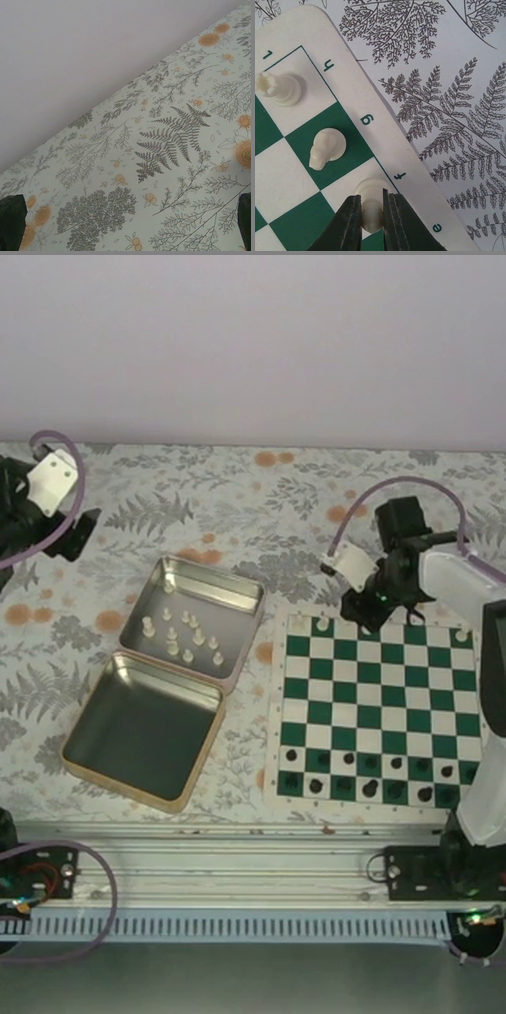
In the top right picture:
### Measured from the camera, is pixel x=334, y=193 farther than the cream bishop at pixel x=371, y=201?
Yes.

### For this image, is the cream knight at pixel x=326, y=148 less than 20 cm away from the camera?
Yes.

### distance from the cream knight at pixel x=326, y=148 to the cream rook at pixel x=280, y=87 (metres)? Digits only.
0.036

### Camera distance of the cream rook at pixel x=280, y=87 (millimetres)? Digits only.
105

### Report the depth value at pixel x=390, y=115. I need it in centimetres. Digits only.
12.7

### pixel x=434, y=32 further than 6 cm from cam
Yes.

